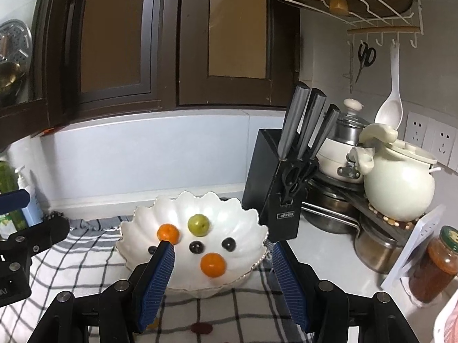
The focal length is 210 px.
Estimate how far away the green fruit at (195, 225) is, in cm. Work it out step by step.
True size ≈ 5.0 cm
Edge pixels: (187, 225), (210, 225)
Size in the image = 210 - 187 = 23 px
Depth = focal length × true size / size in the image = 210 × 5.0 / 23 = 45.7 cm
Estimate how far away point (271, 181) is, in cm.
38.6
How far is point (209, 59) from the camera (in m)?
0.49
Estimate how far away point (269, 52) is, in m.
0.52
